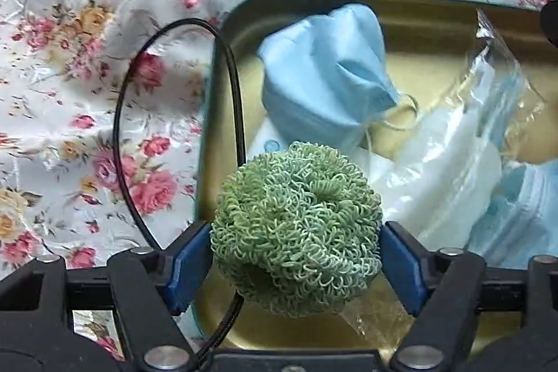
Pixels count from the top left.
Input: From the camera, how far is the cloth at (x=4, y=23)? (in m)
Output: 0.259 metres.
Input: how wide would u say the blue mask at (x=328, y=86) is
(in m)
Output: 0.062 metres.
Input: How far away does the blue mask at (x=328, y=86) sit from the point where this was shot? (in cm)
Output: 19.9 centimetres.
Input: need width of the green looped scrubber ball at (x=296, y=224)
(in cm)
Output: 5.2 centimetres.
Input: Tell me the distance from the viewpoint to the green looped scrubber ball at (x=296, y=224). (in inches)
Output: 4.8 inches.
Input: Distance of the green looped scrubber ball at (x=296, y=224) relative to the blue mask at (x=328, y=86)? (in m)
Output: 0.091 metres.
